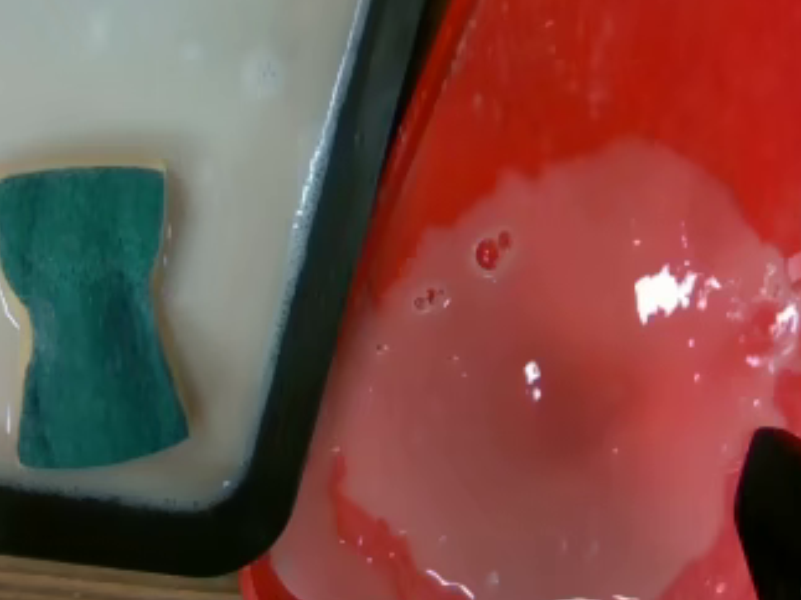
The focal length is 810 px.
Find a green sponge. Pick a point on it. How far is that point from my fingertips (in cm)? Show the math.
Where the fingertips would meet: at (331, 474), depth ≈ 9.5 cm
Green sponge: at (75, 214), depth ≈ 24.6 cm
Forward = object depth - fingertip depth = 24.6 - 9.5 = 15.1 cm
Right of the fingertips ≈ -8.0 cm
Down from the fingertips ≈ -2.6 cm
Distance = √(forward² + right² + down²) = √(15.1² + (-8.0)² + (-2.6)²) = 17.3 cm
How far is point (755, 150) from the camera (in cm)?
35.4
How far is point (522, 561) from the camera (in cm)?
32.1
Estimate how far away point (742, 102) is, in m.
0.351
